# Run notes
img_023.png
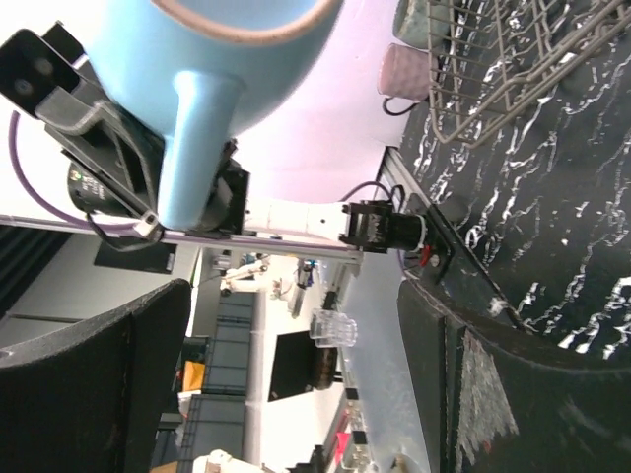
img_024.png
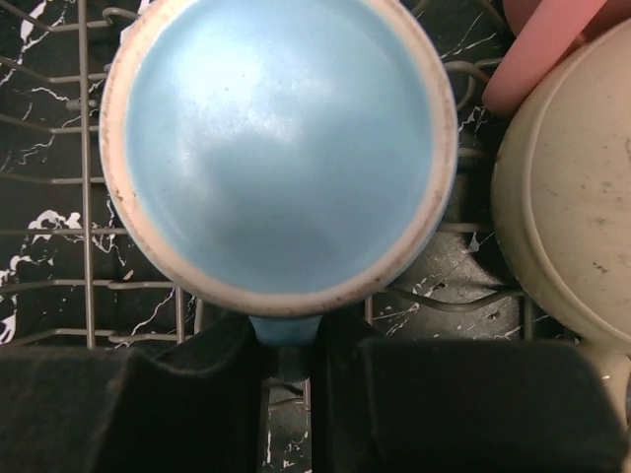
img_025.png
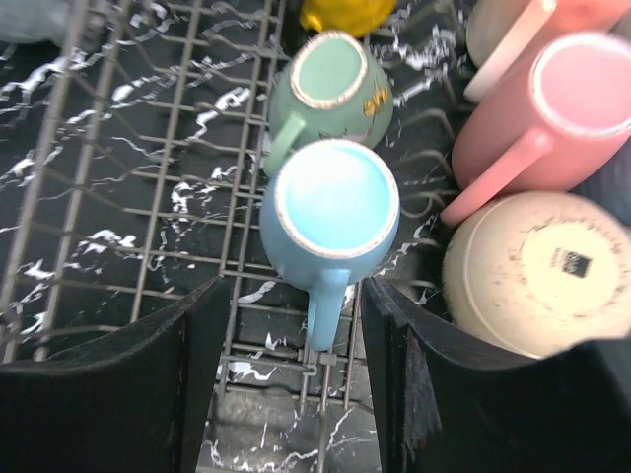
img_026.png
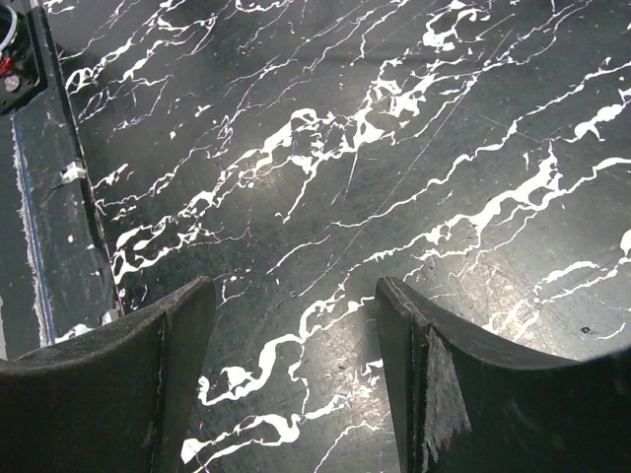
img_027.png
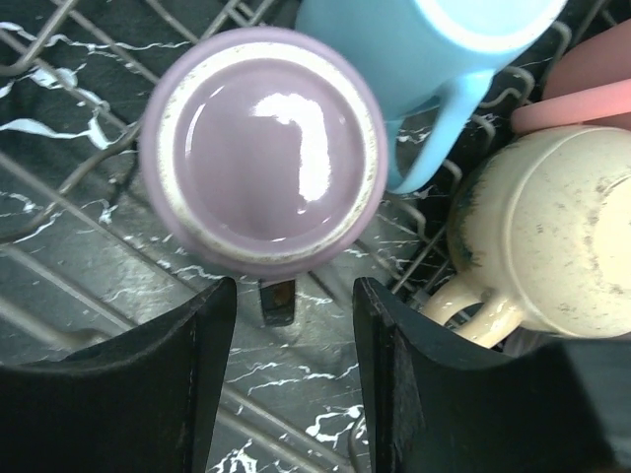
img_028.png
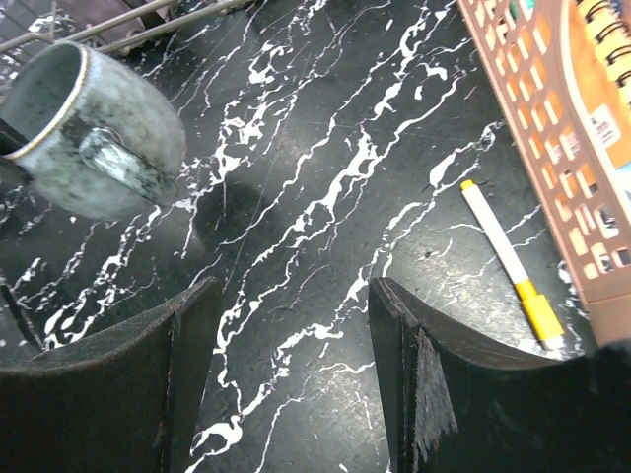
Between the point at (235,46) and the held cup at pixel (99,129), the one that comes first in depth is the held cup at pixel (99,129).
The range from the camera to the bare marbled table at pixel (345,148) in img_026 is 281 mm.
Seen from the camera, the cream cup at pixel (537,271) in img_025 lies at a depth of 188 mm.
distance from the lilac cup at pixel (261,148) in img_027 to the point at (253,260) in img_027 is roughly 36 mm
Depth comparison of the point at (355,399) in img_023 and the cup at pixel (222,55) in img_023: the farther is the point at (355,399) in img_023.
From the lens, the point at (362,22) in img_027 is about 126 mm away.
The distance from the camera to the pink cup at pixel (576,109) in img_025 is 189 mm.
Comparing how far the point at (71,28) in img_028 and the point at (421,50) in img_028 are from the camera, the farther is the point at (71,28) in img_028.
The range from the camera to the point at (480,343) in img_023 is 82 mm.
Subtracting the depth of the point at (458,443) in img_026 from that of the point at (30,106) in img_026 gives 351 mm.
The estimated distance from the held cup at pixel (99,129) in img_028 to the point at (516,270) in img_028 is 247 mm.
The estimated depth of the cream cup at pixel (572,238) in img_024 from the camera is 93 mm.
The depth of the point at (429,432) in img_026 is 88 mm.
